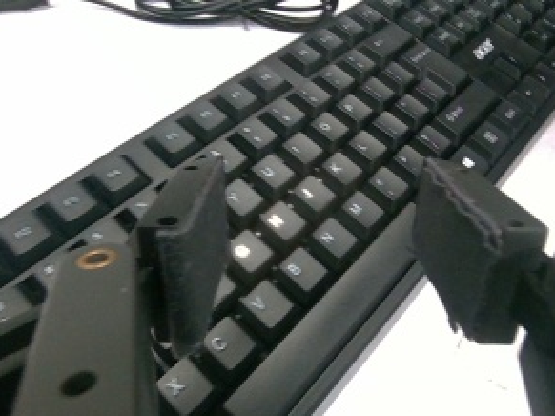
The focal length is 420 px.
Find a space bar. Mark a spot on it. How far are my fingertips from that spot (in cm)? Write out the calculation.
Where the fingertips would meet: pixel (312, 211), depth ≈ 10.8 cm
Space bar: pixel (258, 405), depth ≈ 13.1 cm
Ahead = object depth - fingertip depth = 13.1 - 10.8 = 2.3 cm
Right of the fingertips ≈ -1.6 cm
Down from the fingertips ≈ 6.0 cm
Straight-line distance = sqrt(ahead^2 + right^2 + down^2) = sqrt(2.3^2 + (-1.6)^2 + 6.0^2) = 6.6 cm
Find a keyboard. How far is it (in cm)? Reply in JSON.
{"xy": [435, 79], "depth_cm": 22.2}
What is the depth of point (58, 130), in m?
0.196
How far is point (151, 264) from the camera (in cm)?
8.1
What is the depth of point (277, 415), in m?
0.131
